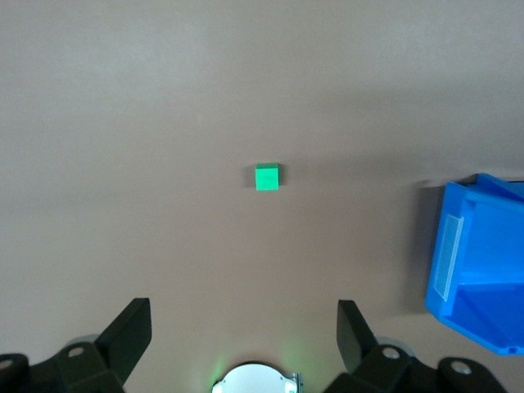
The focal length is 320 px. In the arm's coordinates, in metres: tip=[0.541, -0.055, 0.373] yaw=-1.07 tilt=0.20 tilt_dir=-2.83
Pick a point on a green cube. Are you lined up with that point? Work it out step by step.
Green cube: pixel (266, 172)
Where the gripper would land: (266, 176)
Gap right in the image: about 0.000 m
Gap up in the image: about 0.007 m
Image right, in the arm's axes = (cos(yaw), sin(yaw)) = (cos(-1.07), sin(-1.07)) = (0.480, -0.877)
Image up, in the arm's axes = (-sin(yaw), cos(yaw)) = (0.877, 0.480)
Move = gap right * image right + gap up * image up = 0.000 * (0.480, -0.877) + 0.007 * (0.877, 0.480) = (0.006, 0.003) m
Goal = tip + move = (0.541, -0.055) + (0.006, 0.003) = (0.547, -0.052) m
Distance to move = sqrt(0.006^2 + 0.003^2) = 0.007 m
Lined up (within 0.02 m)? 0.007 < 0.02, so yes
